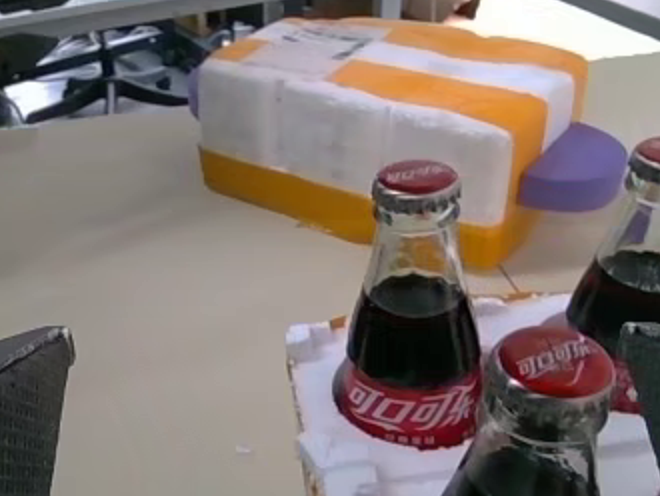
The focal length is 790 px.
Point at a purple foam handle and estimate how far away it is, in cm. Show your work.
Pixel: (577, 177)
Endpoints: (547, 151), (604, 204)
Size in pixels = √((604 − 547)² + (204 − 151)²) = 78 px
True size ≈ 5.2 cm
Distance = focal length × true size / size in pixels = 790 × 5.2 / 78 = 52.7 cm
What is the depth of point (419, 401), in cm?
27.8
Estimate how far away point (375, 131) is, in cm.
50.2
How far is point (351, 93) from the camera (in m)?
0.518
